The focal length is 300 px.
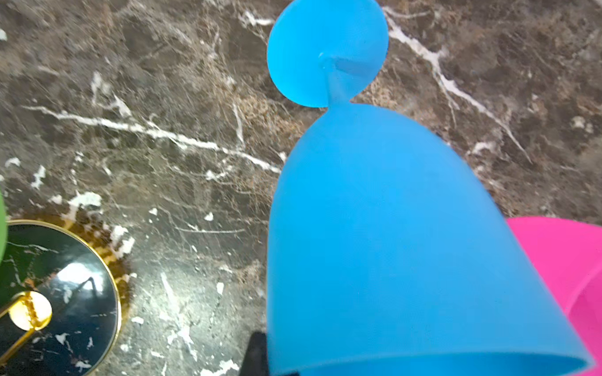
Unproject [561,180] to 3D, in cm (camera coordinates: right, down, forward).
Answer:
(27.1, -0.8, 34.8)

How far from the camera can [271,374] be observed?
2.87 inches

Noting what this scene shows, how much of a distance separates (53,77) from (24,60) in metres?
0.026

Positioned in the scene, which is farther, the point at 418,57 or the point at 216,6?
the point at 418,57

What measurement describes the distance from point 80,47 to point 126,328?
25.0 cm

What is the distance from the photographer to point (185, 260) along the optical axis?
280 mm

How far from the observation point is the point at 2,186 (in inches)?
9.35

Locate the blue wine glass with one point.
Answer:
(386, 234)

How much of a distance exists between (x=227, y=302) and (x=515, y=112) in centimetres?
34.1

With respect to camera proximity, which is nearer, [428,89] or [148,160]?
[148,160]

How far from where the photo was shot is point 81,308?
9.78 inches

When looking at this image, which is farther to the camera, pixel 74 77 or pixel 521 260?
pixel 74 77

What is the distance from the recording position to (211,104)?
0.866 ft

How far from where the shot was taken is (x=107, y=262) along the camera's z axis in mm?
265

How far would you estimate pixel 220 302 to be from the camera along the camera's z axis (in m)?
0.293

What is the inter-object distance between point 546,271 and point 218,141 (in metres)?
0.241

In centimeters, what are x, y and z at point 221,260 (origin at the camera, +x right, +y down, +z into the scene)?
(-7.9, 6.7, 28.8)

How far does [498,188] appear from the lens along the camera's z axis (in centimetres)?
33.4
